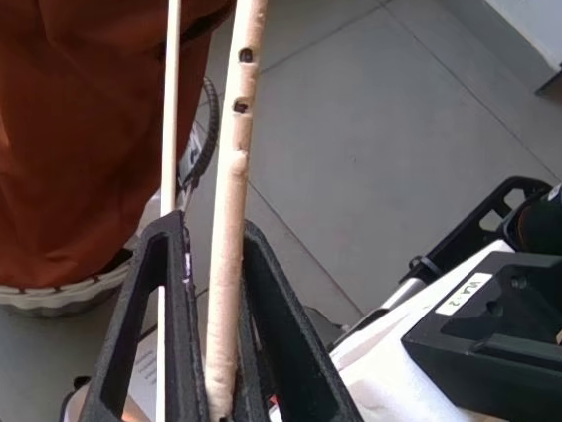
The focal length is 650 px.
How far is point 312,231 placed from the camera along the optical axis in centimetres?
126.6

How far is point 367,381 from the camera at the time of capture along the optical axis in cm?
36.1

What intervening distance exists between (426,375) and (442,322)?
29 mm

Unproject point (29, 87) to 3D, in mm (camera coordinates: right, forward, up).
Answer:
(-190, 473, 95)

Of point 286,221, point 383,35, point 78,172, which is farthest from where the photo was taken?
point 383,35

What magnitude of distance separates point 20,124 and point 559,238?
50.4cm

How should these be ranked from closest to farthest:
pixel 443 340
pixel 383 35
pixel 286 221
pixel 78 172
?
pixel 443 340 < pixel 78 172 < pixel 286 221 < pixel 383 35

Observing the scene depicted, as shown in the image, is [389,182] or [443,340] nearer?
[443,340]

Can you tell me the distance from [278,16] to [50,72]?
1.071m

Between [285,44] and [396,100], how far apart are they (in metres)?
0.268

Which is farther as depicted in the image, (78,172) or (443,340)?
(78,172)

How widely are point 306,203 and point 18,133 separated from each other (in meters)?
0.825

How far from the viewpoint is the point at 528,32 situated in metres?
1.631

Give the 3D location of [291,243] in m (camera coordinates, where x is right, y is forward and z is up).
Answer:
(0.016, 1.236, -0.062)

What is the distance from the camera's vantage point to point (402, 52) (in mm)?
1573

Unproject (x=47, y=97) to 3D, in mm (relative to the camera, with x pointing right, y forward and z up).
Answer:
(-180, 485, 89)

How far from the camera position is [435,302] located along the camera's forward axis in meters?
0.400

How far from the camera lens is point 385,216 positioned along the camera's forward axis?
1.351 meters

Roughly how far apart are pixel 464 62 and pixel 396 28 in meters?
0.177

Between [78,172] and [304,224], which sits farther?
[304,224]

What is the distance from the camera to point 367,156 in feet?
4.595

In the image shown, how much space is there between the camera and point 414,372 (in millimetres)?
359

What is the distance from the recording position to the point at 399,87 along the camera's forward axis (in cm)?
152.2
